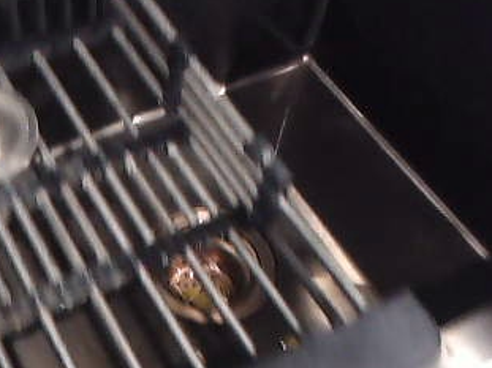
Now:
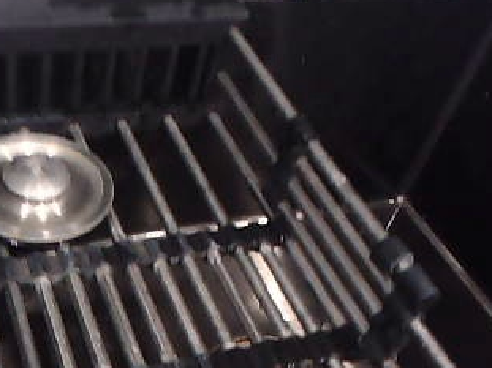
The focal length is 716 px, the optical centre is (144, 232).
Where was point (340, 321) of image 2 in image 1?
[233, 200]
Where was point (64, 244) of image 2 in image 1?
[5, 182]
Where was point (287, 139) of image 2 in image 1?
[172, 57]
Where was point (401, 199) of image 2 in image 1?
[306, 58]
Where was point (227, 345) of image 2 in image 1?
[148, 239]
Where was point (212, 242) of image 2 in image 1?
[128, 151]
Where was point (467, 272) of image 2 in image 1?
[365, 116]
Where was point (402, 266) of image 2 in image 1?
[265, 158]
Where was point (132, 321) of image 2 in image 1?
[71, 232]
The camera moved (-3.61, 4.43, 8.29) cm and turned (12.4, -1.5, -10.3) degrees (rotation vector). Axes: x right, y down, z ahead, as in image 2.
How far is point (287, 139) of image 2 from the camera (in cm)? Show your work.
In image 1: (172, 57)
Lens distortion: small
Corrected for the turn = (172, 57) rotated by (-12.4, 1.5, 10.3) degrees = (206, 224)
Disparity in y = 224 − 139 = 85 px
Pixels from centre = 224 − 232 = -8 px
Depth = (focal length × move down − pixels from centre × move ahead) ÷ disparity = (716 × 4.43 − (-8) × 8.29) ÷ 85 = (3171.88 − (-66.32)) ÷ 85 = 3238.2 ÷ 85 = 38.1 cm
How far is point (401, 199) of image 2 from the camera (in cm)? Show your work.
In image 1: (306, 58)
Lens distortion: small
Corrected for the turn = (306, 58) rotated by (-12.4, 1.5, 10.3) degrees = (336, 247)
Disparity in x = 336 − 401 = -65 px
Pixels from centre = 336 − 144 = 192 px
Depth = (focal length × move right − pixels from centre × move ahead) ÷ disparity = (716 × (-3.61) − 192 × 8.29) ÷ (-65) = (-2584.76 − 1591.68) ÷ (-65) = -4176.44 ÷ (-65) = 64.3 cm
